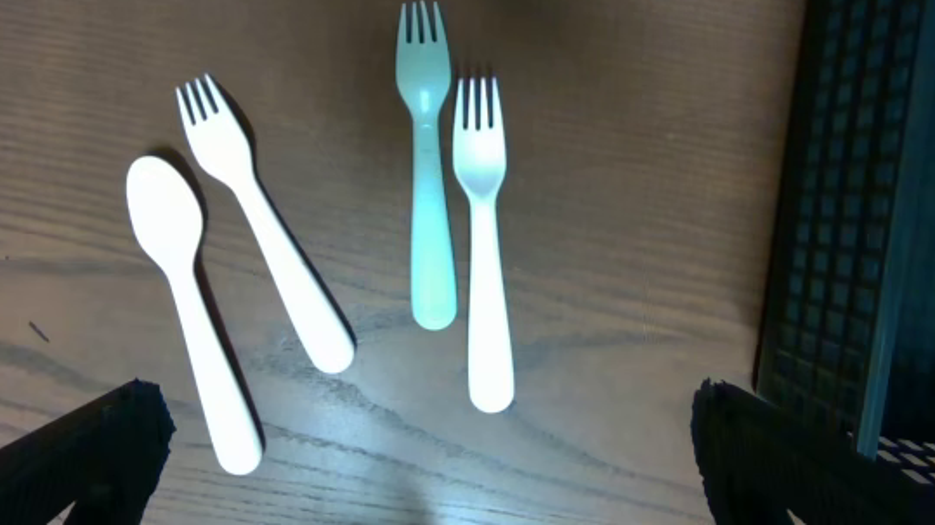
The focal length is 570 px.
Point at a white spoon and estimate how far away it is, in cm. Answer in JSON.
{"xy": [167, 219], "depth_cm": 27.1}
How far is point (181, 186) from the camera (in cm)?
27.1
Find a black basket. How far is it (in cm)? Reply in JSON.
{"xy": [868, 333], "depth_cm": 20.8}
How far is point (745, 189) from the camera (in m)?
0.28
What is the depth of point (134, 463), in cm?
8.7
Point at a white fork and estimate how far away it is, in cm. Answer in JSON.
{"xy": [479, 123], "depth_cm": 27.4}
